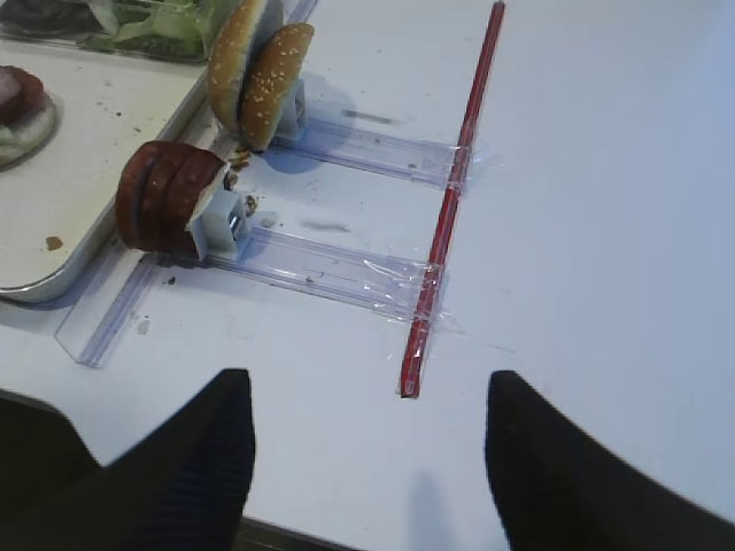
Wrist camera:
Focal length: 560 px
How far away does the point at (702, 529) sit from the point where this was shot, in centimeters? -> 6.4
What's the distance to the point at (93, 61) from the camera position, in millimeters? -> 440
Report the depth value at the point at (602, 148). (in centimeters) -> 41.6
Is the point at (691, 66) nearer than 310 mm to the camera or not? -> No
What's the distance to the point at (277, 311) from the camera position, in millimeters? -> 323
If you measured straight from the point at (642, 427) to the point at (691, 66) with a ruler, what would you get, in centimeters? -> 34.0
